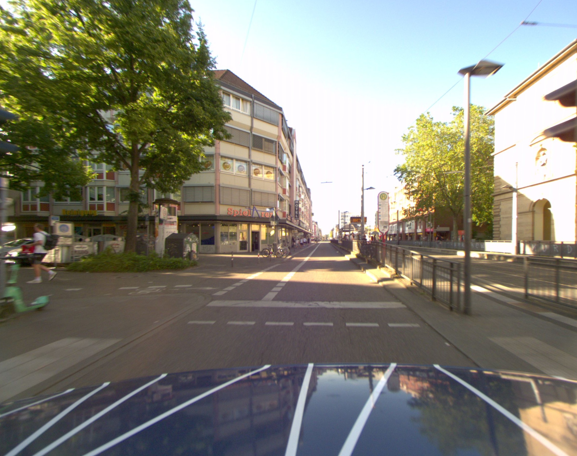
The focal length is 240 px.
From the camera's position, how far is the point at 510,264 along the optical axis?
1226cm

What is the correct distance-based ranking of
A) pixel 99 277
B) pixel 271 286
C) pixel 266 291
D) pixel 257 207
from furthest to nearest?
pixel 257 207 > pixel 99 277 > pixel 271 286 > pixel 266 291

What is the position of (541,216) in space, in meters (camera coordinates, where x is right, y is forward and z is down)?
(22.63, 19.84, -1.02)

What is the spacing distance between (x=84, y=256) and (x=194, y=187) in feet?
40.2

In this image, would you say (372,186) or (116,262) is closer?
(116,262)

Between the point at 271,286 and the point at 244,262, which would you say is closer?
the point at 271,286

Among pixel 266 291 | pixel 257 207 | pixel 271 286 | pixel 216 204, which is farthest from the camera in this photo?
pixel 257 207

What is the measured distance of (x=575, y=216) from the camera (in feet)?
53.7

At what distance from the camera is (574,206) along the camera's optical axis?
16.4 metres

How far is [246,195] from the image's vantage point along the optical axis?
2564 centimetres

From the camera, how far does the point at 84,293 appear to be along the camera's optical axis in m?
7.83

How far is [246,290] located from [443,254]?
18.4m

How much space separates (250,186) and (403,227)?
179ft

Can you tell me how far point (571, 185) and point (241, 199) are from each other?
27455 mm

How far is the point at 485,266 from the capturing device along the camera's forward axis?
1132cm

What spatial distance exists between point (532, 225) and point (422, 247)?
9.50 meters

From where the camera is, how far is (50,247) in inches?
353

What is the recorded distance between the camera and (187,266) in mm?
12683

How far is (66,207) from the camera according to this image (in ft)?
86.6

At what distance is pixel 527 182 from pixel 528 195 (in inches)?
47.5

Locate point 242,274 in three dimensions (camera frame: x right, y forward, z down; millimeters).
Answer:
(-2050, 11370, 2151)

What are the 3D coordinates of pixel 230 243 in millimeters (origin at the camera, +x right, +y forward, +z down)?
(-5618, 24742, 1533)

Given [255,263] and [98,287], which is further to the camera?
[255,263]
